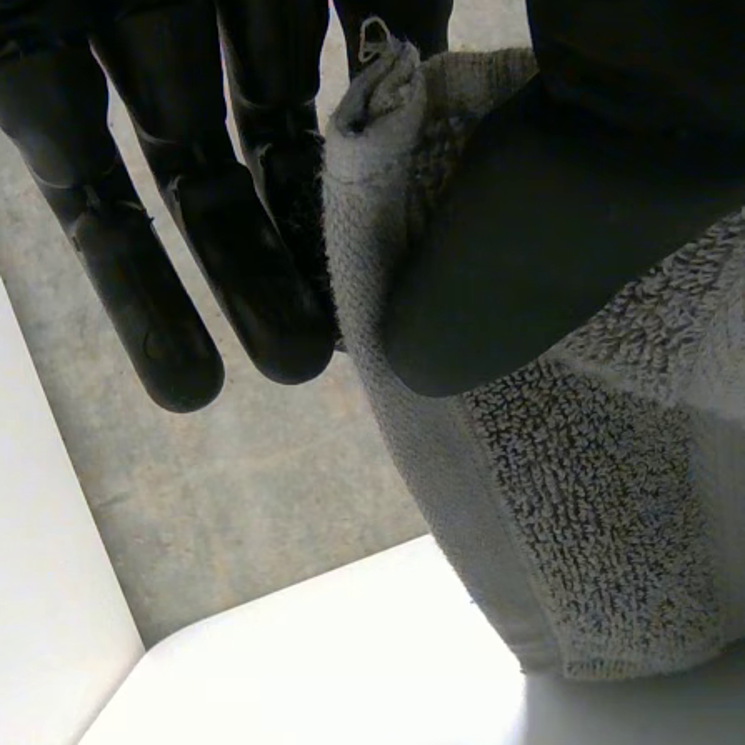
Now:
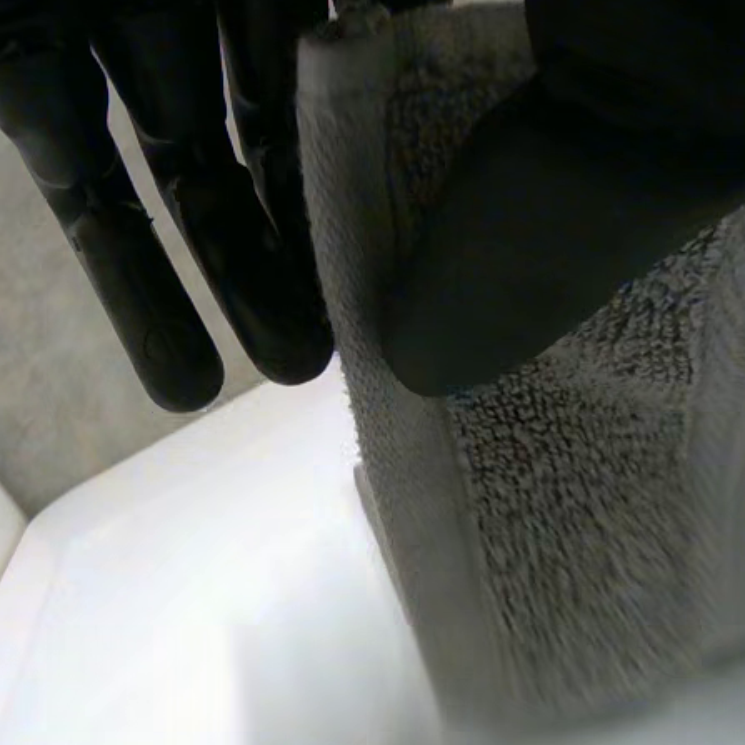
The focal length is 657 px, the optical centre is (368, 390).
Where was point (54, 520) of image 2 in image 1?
[171, 655]
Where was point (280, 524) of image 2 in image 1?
[431, 718]
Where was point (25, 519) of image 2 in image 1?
[145, 646]
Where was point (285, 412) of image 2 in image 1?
[445, 573]
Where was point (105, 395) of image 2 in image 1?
[251, 523]
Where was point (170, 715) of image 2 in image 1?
out of view
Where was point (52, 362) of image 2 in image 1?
[205, 480]
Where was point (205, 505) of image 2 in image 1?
[339, 672]
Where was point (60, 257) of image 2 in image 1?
[234, 374]
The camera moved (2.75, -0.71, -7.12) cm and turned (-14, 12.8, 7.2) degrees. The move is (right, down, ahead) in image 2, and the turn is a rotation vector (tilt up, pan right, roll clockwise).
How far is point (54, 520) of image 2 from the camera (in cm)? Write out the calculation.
Same point in image 1: (171, 655)
Lens distortion: small
With the camera's turn undone = (171, 655) rotated by (14, -12.8, -7.2) degrees = (45, 528)
Shift in x = 45 - 54 = -9 px, too small to triangulate
Estimated depth ≈ 60.3 cm
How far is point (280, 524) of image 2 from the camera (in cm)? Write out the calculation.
Same point in image 1: (431, 718)
Lens distortion: small
With the camera's turn undone = (431, 718) rotated by (14, -12.8, -7.2) degrees = (312, 535)
Shift in x = 312 - 280 = 32 px
Pixels from centre = 312 - 368 = -56 px
Depth = (focal length * move right - pixels from centre * move ahead) / shift = (657 * 2.75 - (-56) * (-7.12)) / 32 = (1806.75 - 398.72) / 32 = 1408.03 / 32 = 44.0 cm
